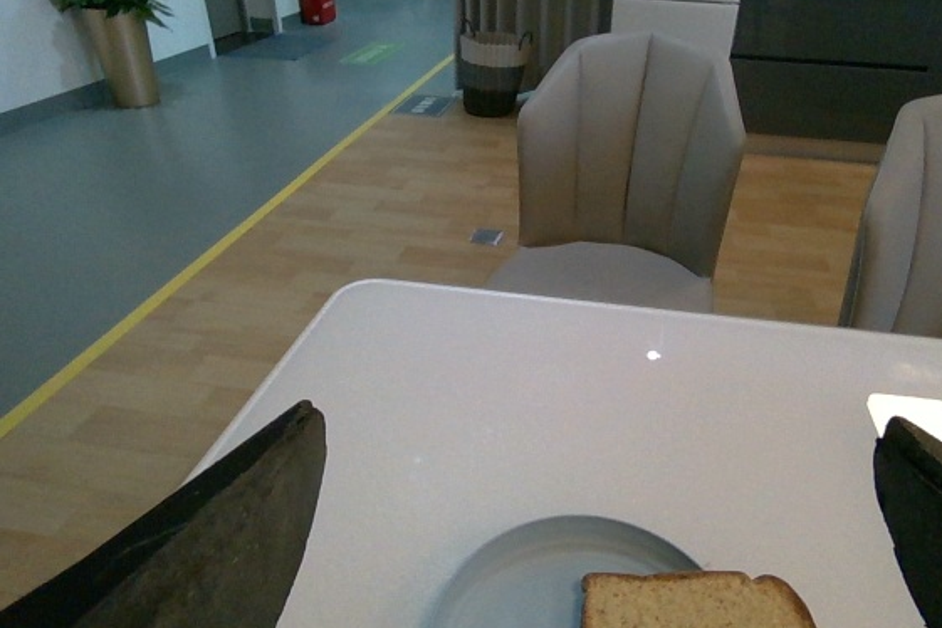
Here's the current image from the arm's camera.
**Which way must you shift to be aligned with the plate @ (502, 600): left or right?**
Looks like left.

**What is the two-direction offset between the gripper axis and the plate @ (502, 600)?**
Move 3.1 cm to the left and 33.5 cm down.

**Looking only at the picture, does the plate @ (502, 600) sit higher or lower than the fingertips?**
The plate @ (502, 600) is lower in the picture.

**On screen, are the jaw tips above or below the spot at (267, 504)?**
The jaw tips appear above the spot at (267, 504) in the photo.

